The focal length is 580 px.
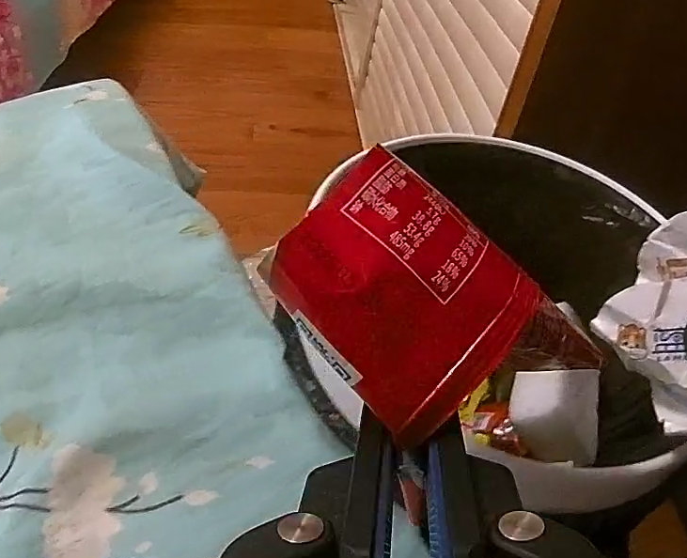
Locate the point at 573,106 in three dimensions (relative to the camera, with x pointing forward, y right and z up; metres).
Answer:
(0.379, 0.159, 0.121)

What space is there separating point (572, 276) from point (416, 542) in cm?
17.2

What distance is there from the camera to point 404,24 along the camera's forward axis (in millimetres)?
1073

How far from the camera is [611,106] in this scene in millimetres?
379

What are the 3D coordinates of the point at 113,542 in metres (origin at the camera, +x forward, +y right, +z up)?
(0.160, -0.072, -0.081)

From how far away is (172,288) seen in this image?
0.750ft

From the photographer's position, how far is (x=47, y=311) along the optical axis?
213 millimetres

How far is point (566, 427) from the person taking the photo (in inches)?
6.89

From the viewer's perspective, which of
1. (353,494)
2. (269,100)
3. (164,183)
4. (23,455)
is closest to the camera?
(353,494)

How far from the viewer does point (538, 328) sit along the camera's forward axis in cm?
11.0

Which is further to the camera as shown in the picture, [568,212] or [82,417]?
[568,212]

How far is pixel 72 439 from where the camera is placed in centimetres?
18.1

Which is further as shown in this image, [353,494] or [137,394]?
[137,394]

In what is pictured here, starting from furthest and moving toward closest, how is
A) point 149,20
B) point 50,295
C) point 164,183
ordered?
point 149,20, point 164,183, point 50,295

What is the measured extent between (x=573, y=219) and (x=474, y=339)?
0.679ft

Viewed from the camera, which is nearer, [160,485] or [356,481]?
[356,481]

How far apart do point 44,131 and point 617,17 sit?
35.7 centimetres

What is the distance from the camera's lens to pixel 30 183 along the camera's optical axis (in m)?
0.26

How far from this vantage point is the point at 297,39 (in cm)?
150.3

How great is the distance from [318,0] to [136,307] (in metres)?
1.76

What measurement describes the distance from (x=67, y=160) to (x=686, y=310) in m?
0.28

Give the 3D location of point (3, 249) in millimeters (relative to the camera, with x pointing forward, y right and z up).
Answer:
(231, -151, 12)

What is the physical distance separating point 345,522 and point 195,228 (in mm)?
191
